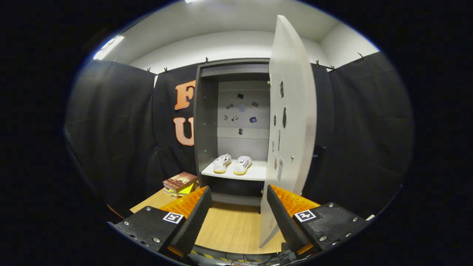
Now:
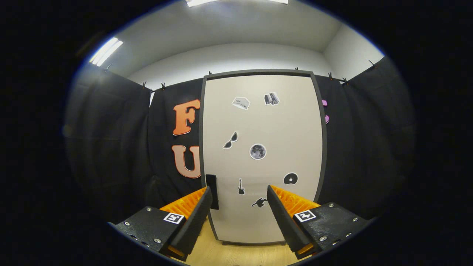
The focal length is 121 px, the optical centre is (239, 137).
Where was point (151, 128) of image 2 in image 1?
[155, 105]
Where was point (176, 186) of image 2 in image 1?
[175, 155]
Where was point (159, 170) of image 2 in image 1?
[161, 142]
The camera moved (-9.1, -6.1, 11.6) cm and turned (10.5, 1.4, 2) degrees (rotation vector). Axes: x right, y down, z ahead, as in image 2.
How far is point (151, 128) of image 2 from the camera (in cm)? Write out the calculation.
Match in image 1: (155, 105)
Lens distortion: too large to triangulate
Depth ≈ 85.6 cm
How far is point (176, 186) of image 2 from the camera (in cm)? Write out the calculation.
Match in image 1: (175, 155)
Lens distortion: too large to triangulate
Depth ≈ 84.9 cm
